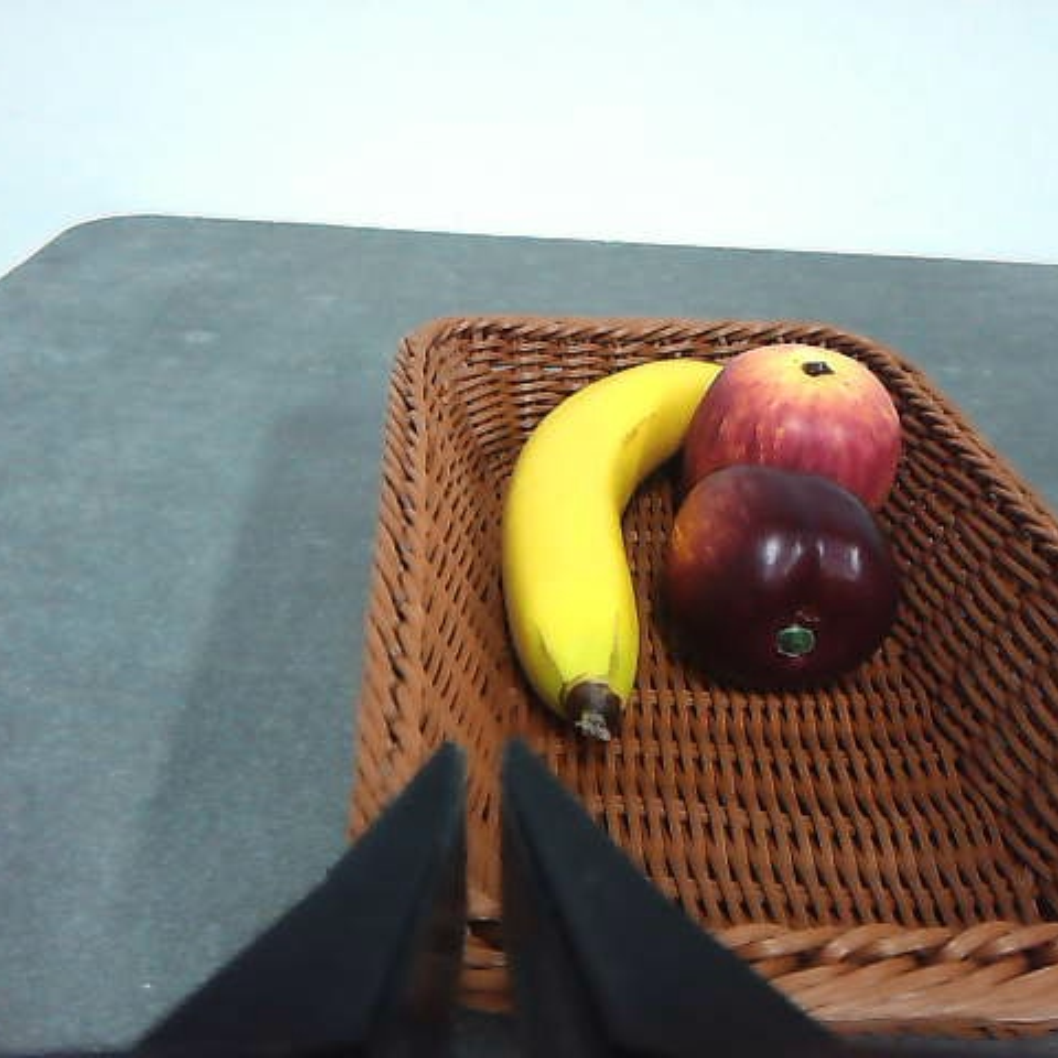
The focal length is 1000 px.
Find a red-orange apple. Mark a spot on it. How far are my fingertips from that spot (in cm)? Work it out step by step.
Where the fingertips would meet: at (491, 770), depth ≈ 12.3 cm
Red-orange apple: at (794, 415), depth ≈ 31.2 cm
Ahead = object depth - fingertip depth = 31.2 - 12.3 = 18.9 cm
Right of the fingertips ≈ 9.6 cm
Down from the fingertips ≈ -6.5 cm
Distance = √(ahead² + right² + down²) = √(18.9² + 9.6² + (-6.5)²) = 22.2 cm
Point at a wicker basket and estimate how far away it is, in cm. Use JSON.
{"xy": [424, 571], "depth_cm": 25.5}
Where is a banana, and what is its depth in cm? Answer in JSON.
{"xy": [580, 532], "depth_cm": 29.1}
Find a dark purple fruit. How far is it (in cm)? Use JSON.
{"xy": [781, 571], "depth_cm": 26.8}
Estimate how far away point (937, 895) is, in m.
0.240
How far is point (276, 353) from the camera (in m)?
0.505
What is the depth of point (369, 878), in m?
0.089
